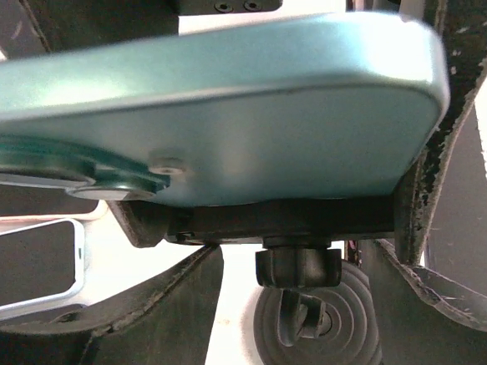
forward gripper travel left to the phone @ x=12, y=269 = 8.3 cm
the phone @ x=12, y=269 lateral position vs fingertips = 26.2 cm to the left
